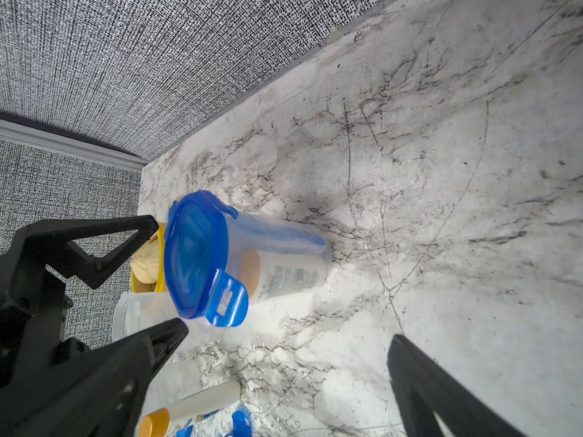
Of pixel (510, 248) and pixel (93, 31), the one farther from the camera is pixel (93, 31).
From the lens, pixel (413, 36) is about 23.4cm away.
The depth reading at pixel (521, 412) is 17.0cm.
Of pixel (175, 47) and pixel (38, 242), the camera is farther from pixel (175, 47).
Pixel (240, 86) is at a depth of 42.6cm.
